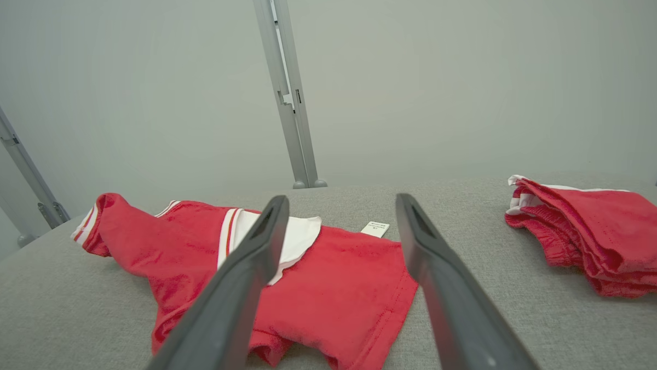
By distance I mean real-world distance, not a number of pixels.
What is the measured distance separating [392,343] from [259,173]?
689 millimetres

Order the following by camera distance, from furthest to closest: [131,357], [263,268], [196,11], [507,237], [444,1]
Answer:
[196,11], [444,1], [507,237], [131,357], [263,268]

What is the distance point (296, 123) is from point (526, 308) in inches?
25.13

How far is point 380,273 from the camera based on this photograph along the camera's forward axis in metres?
0.264

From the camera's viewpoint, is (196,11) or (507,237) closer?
(507,237)

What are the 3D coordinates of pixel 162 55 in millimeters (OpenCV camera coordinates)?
(-442, -347, 707)

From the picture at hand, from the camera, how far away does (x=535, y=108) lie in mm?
620

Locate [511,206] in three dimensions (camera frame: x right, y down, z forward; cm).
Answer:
(21.5, 2.5, 31.1)

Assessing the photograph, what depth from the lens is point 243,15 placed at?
636mm

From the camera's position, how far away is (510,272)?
0.813ft

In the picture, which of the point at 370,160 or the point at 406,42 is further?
the point at 370,160

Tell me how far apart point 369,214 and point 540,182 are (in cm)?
26.5

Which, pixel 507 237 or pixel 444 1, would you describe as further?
pixel 444 1

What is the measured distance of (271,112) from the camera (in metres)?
0.733

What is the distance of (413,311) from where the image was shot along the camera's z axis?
0.228 m

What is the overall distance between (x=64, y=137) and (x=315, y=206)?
39.52 inches

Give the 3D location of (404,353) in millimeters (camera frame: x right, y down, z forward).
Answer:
(57, 126, 201)

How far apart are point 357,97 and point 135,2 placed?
24.12 inches

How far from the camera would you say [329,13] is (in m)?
0.605

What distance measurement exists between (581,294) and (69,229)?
73.7cm

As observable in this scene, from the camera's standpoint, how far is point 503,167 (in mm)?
695

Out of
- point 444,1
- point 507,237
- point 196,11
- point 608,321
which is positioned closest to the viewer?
point 608,321

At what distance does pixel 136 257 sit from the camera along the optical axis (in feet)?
0.908
